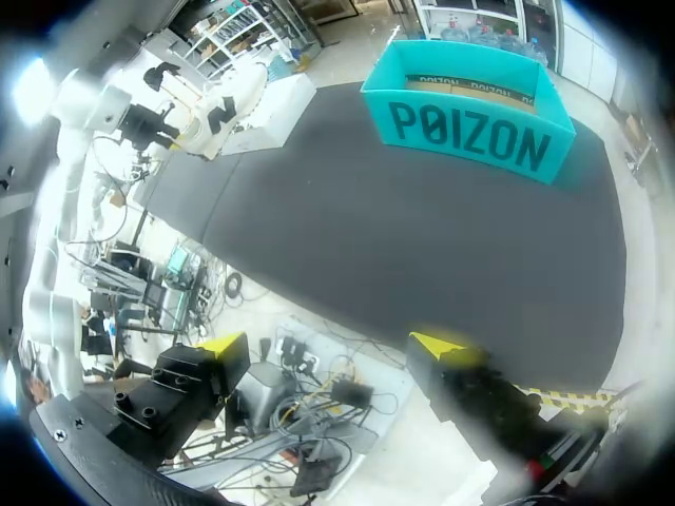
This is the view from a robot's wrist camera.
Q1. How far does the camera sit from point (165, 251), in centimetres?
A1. 243.0

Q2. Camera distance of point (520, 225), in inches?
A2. 11.5

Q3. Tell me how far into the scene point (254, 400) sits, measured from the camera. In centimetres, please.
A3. 90.6

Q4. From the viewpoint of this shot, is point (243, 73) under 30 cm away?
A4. no

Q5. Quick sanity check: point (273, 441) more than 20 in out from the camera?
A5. yes

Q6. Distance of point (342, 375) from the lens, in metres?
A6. 0.977

